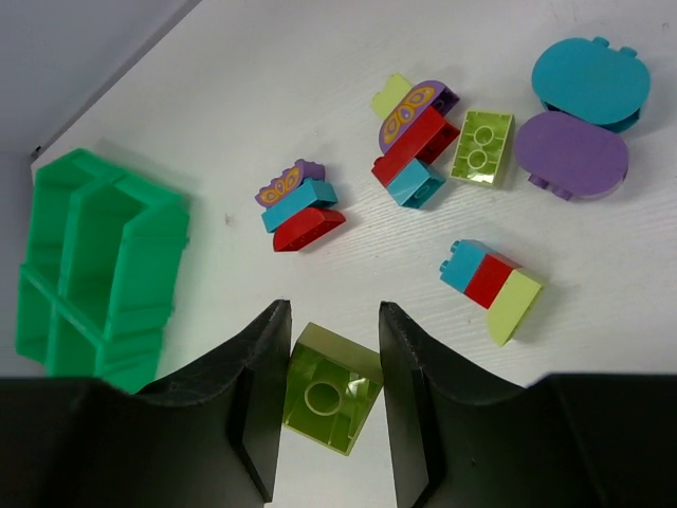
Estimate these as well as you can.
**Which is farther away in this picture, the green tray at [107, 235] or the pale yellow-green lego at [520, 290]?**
That would be the green tray.

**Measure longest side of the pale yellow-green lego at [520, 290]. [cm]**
Best guess, 4.5cm.

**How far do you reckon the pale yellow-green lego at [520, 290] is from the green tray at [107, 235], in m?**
It comes to 0.480m.

